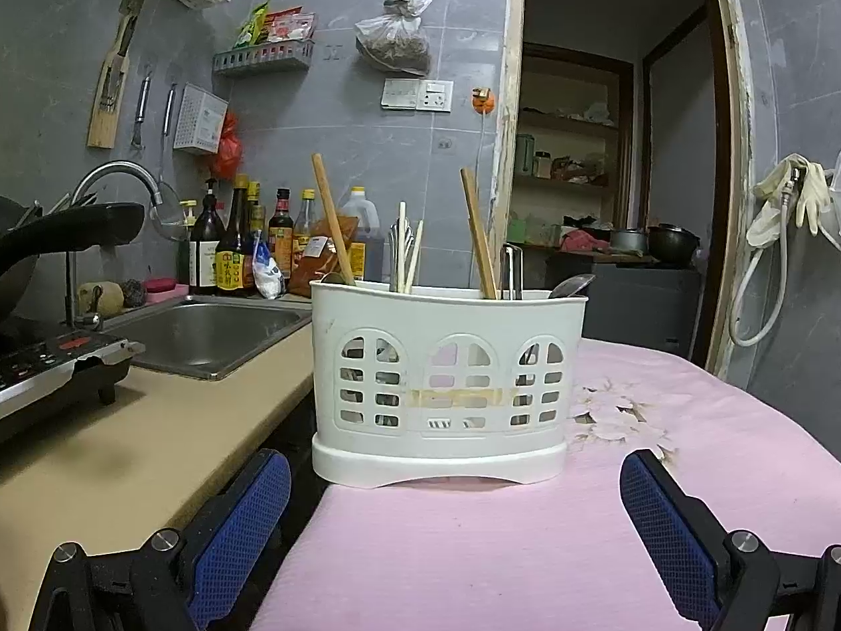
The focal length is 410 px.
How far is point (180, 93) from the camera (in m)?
0.656
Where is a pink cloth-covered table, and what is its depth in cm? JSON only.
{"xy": [516, 588], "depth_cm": 16.7}
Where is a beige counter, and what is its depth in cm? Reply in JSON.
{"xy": [137, 442], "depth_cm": 23.2}
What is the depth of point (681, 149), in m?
1.474
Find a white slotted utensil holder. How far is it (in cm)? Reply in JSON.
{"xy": [446, 385], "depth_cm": 24.0}
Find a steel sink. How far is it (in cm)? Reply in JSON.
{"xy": [210, 332], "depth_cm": 73.0}
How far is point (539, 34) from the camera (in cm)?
181.2
